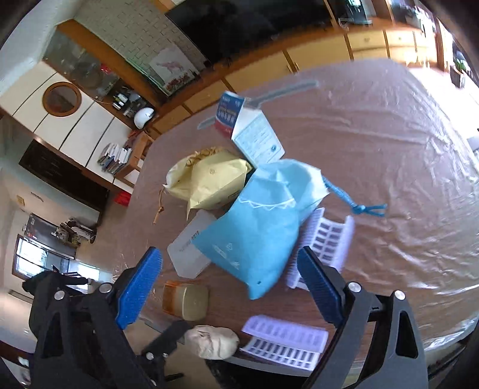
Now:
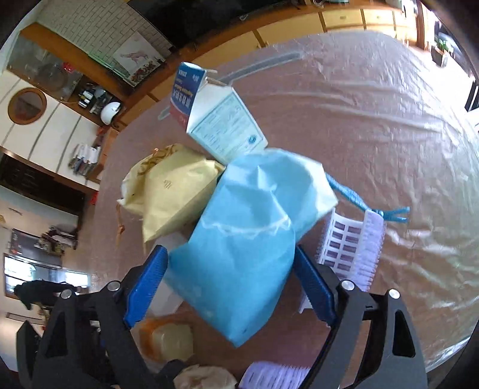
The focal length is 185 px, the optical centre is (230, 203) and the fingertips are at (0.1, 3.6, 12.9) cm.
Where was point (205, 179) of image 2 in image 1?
[238, 172]
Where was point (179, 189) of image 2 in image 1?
[220, 176]
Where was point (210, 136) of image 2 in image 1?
[245, 143]
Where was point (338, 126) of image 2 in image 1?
[336, 141]
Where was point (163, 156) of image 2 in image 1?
[207, 154]
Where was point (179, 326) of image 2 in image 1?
[198, 287]
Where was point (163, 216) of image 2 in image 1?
[207, 192]
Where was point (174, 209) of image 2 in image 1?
[215, 189]
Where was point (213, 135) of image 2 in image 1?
[248, 143]
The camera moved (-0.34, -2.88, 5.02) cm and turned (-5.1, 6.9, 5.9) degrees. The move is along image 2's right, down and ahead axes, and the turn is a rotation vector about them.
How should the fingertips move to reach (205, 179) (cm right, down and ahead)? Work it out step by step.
Match in image 1: (238, 172)
Lens distortion: small
Without the rotation = (238, 172) rotated by (5.1, -6.9, -5.9) degrees = (211, 155)
Parallax in y = 155 - 179 = -24 px
Pixels from centre = 155 - 203 = -48 px
Depth = (focal length * move down - pixels from centre * move ahead) / parallax = (185 * (-2.88) - (-48) * 5.02) / (-24) = (-532.8 - (-240.96)) / (-24) = -291.84 / (-24) = 12.2 cm
Right of the camera = (x - centre x) * depth / focal length = (205 - 230) * 12.2 / 185 = -1.6 cm
Down from the camera = (y - centre y) * depth / focal length = (179 - 203) * 12.2 / 185 = -1.6 cm
Offset = (right, down, depth) - fingertips = (-1.6, -1.6, 12.2) - (0.1, 3.6, 12.9) = (-1.7, -5.2, -0.7) cm
Between the fingers? no
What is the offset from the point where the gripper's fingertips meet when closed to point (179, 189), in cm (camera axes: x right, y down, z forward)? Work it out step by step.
Match in image 1: (220, 176)
Lens distortion: small
Without the rotation = (220, 176) rotated by (5.1, -6.9, -5.9) degrees = (193, 161)
Parallax in y = 161 - 189 = -28 px
Pixels from centre = 161 - 203 = -42 px
Depth = (focal length * move down - pixels from centre * move ahead) / parallax = (185 * (-2.88) - (-42) * 5.02) / (-28) = (-532.8 - (-210.84)) / (-28) = -321.96 / (-28) = 11.5 cm
Right of the camera = (x - centre x) * depth / focal length = (179 - 230) * 11.5 / 185 = -3.2 cm
Down from the camera = (y - centre y) * depth / focal length = (189 - 203) * 11.5 / 185 = -0.9 cm
Offset = (right, down, depth) - fingertips = (-3.2, -0.9, 11.5) - (0.1, 3.6, 12.9) = (-3.3, -4.5, -1.4) cm
Between the fingers? no
